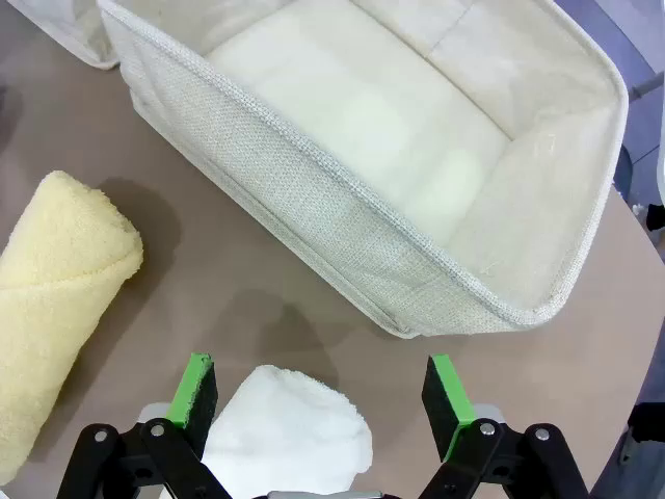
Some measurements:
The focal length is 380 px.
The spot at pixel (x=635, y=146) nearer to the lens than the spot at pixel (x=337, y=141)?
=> No.
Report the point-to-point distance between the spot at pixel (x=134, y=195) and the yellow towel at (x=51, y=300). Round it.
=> 10 centimetres.
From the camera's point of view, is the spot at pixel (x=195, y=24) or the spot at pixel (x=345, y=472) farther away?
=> The spot at pixel (x=195, y=24).
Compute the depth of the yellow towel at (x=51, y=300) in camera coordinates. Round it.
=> 15 centimetres.
